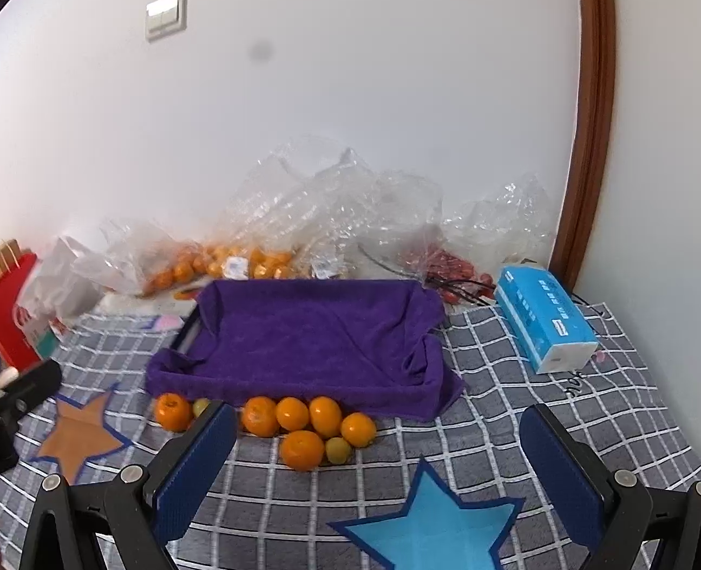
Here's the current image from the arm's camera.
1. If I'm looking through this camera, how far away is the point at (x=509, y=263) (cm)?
~55.9 centimeters
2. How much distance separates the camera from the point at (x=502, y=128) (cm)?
~51.7 centimeters
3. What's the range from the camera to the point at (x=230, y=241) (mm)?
~563 millimeters
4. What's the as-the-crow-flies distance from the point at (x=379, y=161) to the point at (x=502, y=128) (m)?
~0.237 meters
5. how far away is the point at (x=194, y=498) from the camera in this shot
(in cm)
~7.1 centimeters
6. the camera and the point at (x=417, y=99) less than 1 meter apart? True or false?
true
